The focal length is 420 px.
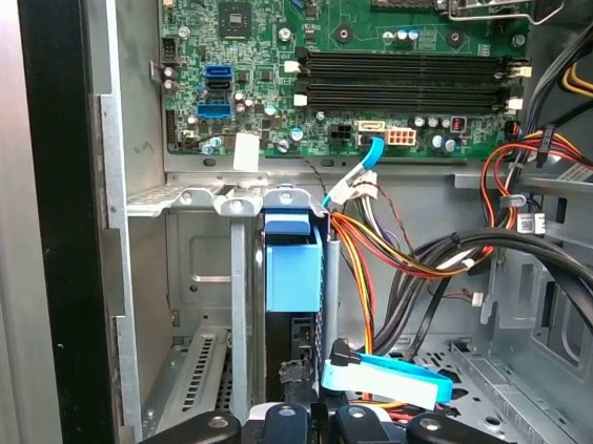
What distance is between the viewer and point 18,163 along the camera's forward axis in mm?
297

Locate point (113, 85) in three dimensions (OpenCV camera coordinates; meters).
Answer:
(-0.060, -0.045, 0.135)

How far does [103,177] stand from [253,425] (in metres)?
0.09

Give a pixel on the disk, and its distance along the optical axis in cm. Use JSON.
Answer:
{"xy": [292, 270], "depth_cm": 16.0}

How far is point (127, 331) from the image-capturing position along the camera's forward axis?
14.9cm

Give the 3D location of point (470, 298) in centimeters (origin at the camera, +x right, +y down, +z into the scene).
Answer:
(13.7, 6.1, 33.1)

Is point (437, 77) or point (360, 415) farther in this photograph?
point (437, 77)

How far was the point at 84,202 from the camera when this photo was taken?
134 millimetres

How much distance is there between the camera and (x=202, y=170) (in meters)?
0.30

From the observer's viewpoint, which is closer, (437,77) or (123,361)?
(123,361)

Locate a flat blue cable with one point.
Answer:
(387, 378)

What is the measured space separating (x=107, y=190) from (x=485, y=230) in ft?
0.71

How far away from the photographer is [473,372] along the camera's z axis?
0.953 feet

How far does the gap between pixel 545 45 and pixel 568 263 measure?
0.568 feet

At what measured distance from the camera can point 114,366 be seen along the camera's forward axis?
148 millimetres

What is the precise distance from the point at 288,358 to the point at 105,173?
101 mm

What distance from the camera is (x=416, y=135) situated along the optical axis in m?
0.30

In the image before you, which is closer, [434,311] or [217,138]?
[217,138]

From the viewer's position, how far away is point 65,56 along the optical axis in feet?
0.41
